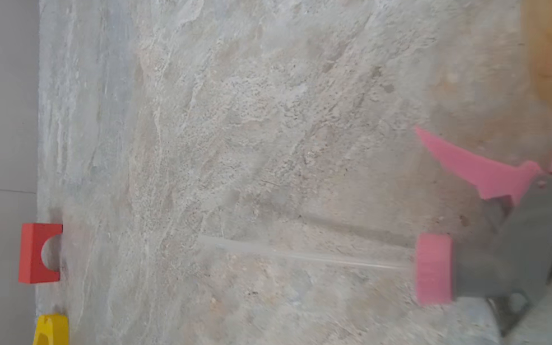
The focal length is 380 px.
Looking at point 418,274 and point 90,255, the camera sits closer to point 418,274.
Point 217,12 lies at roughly 31.7 cm from the camera.
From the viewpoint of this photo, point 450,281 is 15.7 cm away.
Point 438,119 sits 19.1 cm from the camera.
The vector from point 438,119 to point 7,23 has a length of 63.6 cm.
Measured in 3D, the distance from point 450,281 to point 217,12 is 25.9 cm.
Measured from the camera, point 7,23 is 59.6 cm away.
